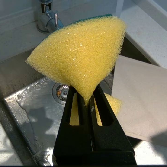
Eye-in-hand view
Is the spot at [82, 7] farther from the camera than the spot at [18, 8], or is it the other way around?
the spot at [82, 7]
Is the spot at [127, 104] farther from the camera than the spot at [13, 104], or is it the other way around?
the spot at [13, 104]
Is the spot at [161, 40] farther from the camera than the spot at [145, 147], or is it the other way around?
the spot at [161, 40]
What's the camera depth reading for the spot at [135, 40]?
approx. 49.9 cm
